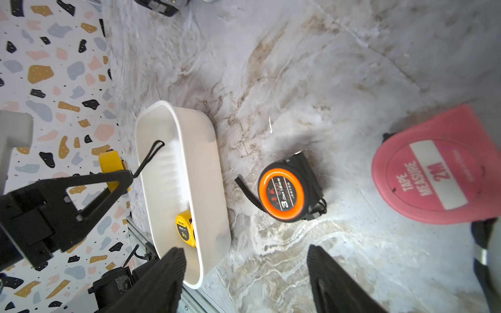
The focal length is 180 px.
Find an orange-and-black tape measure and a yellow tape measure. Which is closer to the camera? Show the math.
Orange-and-black tape measure: pixel (289, 190), depth ≈ 15.6 cm
Yellow tape measure: pixel (183, 220), depth ≈ 30.8 cm
Compare the depths: 15.6 < 30.8
Answer: orange-and-black tape measure
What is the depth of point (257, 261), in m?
0.243
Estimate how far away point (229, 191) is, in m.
0.262
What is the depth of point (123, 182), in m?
0.219
